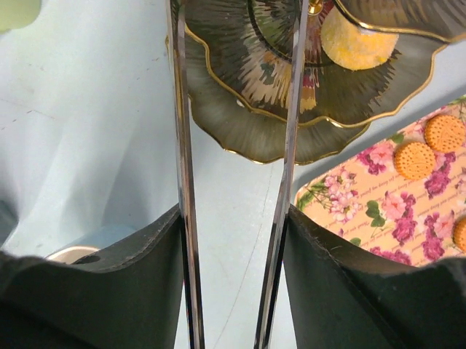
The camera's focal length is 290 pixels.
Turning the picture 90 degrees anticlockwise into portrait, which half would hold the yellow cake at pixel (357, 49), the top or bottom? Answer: Top.
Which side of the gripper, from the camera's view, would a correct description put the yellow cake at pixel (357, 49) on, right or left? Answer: Right.
